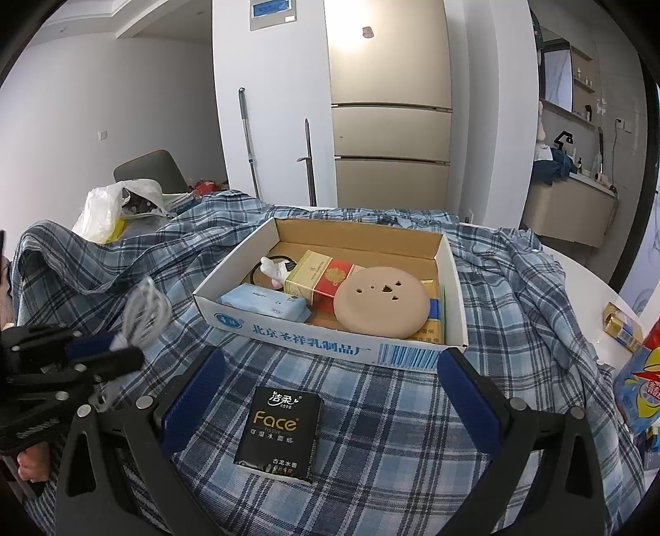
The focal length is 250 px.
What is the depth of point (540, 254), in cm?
25.6
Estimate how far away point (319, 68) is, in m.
1.160
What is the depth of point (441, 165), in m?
0.962
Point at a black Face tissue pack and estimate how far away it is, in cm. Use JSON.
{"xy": [279, 433], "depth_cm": 13.3}
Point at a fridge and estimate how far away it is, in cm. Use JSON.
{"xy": [390, 124], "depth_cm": 91.1}
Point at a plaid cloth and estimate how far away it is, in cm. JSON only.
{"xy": [392, 412], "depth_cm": 16.2}
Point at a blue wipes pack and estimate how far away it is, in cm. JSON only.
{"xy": [268, 305], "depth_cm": 21.6}
